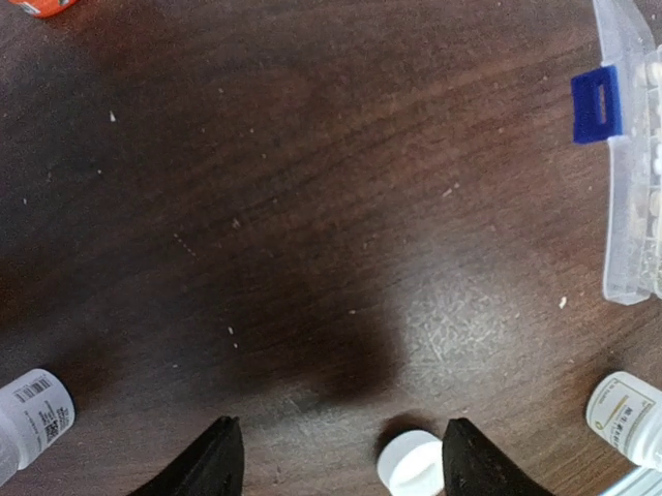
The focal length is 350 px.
When shrinking the frame from the right edge only, which survives the crop longest, the white cap located at (410, 467) or the blue latch?
The white cap.
Picture this frame reflected across its vertical center line. On which side of the white cap located at (410, 467), left or right, does the blue latch land?
Left.
Assuming grippers parked at each side edge of the image and the closer one picks things up, will the right gripper pick up the white bottle located at (624, 410)?
Yes.
